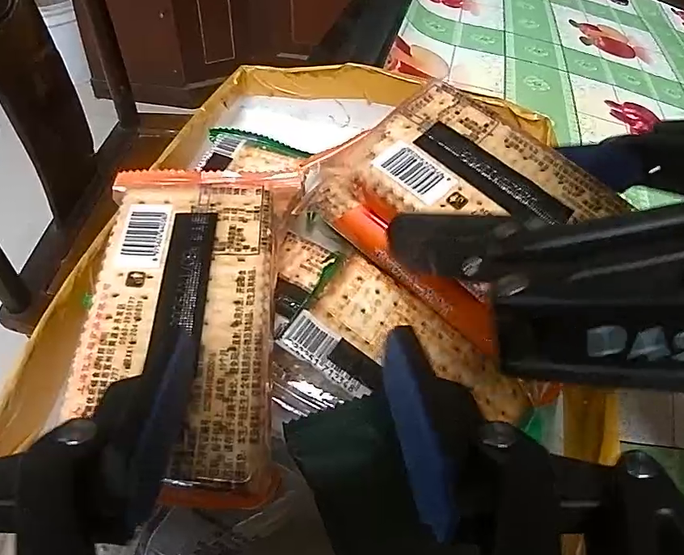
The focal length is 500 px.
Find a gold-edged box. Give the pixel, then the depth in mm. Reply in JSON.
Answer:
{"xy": [35, 366], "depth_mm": 144}

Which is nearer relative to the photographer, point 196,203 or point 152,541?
point 152,541

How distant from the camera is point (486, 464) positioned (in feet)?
0.248

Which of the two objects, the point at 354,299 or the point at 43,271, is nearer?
the point at 354,299

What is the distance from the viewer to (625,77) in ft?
1.273

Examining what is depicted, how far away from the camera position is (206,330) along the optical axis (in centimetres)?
13.2

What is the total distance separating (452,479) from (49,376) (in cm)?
14.3

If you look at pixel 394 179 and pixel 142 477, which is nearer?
pixel 142 477

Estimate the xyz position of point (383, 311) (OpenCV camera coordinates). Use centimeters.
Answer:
(1.4, 1.1, 16.4)

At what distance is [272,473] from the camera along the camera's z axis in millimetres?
120

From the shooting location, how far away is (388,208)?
157 millimetres

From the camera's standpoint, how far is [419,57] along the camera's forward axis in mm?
365

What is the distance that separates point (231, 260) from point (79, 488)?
0.092 meters

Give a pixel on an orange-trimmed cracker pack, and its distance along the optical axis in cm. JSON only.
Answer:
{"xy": [195, 321], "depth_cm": 13.3}

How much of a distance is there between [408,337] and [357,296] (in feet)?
0.166

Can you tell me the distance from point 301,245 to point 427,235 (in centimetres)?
5.4

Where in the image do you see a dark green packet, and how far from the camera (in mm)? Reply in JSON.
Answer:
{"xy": [365, 531], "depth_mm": 130}

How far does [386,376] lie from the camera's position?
11.7cm

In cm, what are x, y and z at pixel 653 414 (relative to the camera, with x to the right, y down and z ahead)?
(14.7, 6.8, 19.5)

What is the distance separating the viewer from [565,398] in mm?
168
